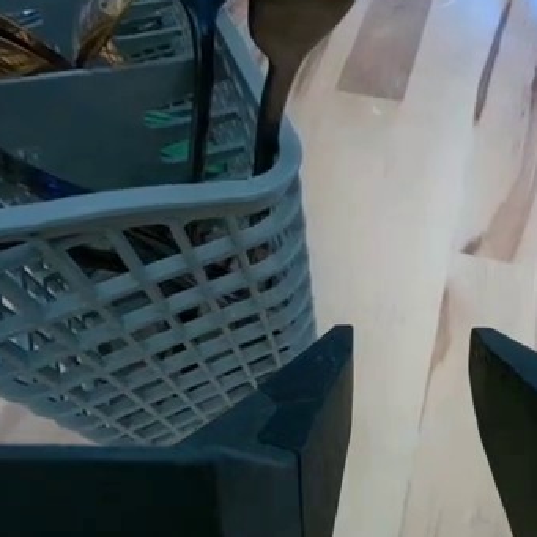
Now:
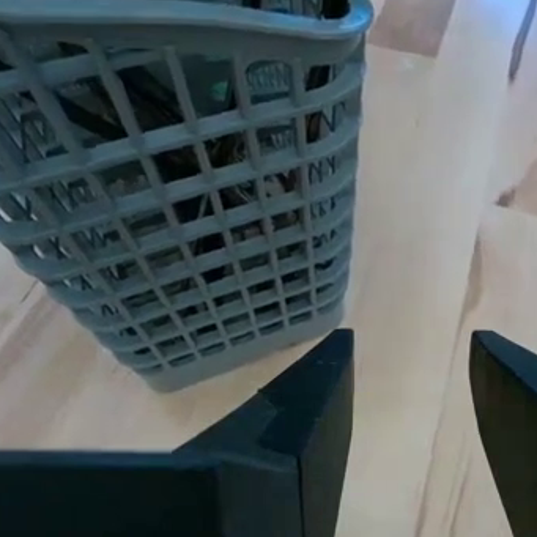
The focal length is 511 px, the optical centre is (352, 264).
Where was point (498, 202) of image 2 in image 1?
[464, 250]
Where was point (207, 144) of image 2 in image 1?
[155, 285]
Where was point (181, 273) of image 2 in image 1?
[149, 378]
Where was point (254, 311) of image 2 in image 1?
[226, 392]
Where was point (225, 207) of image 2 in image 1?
[182, 322]
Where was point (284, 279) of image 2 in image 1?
[250, 364]
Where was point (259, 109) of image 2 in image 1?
[200, 250]
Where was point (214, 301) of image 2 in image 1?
[185, 391]
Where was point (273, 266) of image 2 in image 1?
[238, 357]
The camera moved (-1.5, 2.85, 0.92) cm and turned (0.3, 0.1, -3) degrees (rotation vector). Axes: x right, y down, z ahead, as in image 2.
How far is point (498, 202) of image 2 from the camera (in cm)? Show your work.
In image 1: (464, 250)
Lens distortion: small
Without the rotation = (464, 250) rotated by (-0.3, -0.1, 3) degrees = (464, 259)
Shift in y = 259 - 202 = 57 px
Pixels from centre = 259 - 264 = -5 px
Depth = (focal length × move down - pixels from centre × move ahead) / shift = (511 × 2.85 - (-5) × 0.92) / 57 = (1456.35 - (-4.6)) / 57 = 1460.95 / 57 = 25.6 cm
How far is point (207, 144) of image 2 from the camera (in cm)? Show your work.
In image 1: (155, 285)
Lens distortion: small
Without the rotation = (155, 285) rotated by (-0.3, -0.1, 3) degrees = (153, 277)
Shift in y = 277 - 144 = 133 px
Pixels from centre = 277 - 264 = 13 px
Depth = (focal length × move down - pixels from centre × move ahead) / shift = (511 × 2.85 - 13 × 0.92) / 133 = (1456.35 - 11.96) / 133 = 1444.39 / 133 = 10.9 cm
